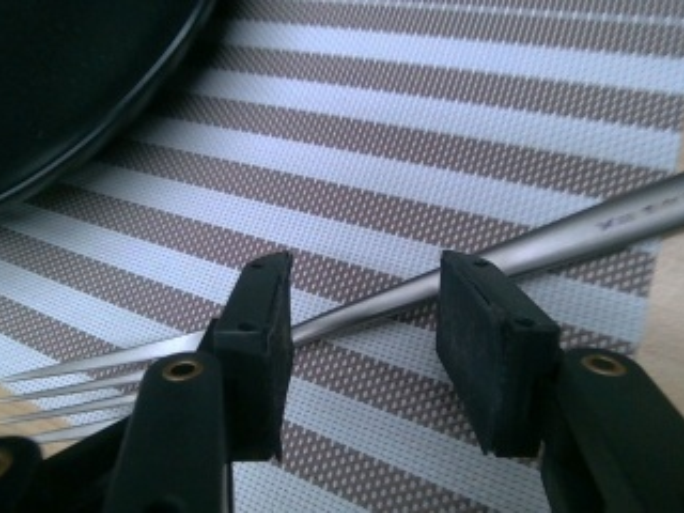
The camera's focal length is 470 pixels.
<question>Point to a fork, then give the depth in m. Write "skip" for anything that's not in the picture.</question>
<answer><561, 242>, 0.115 meters</answer>
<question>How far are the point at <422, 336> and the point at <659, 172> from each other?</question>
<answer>Around 0.073 meters, point to point.</answer>
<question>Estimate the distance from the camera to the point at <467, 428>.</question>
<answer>0.110 meters or so.</answer>
